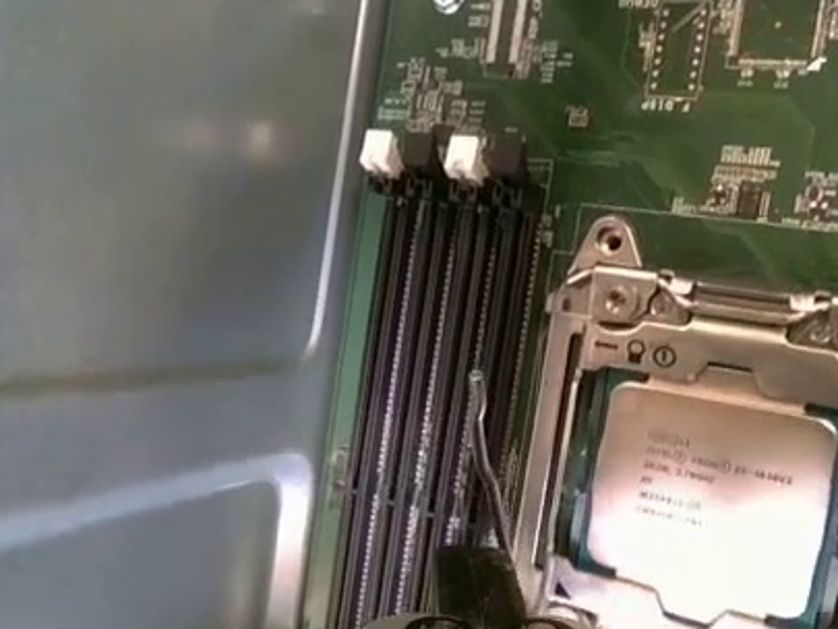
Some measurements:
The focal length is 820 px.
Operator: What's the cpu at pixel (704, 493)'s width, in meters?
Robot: Approximately 0.043 m.
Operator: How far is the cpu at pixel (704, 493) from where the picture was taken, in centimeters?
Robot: 15.6 cm.
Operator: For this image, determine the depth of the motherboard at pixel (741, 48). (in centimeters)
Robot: Maybe 16.0 cm.
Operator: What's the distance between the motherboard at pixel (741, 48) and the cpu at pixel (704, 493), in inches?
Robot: It's about 3.4 in.
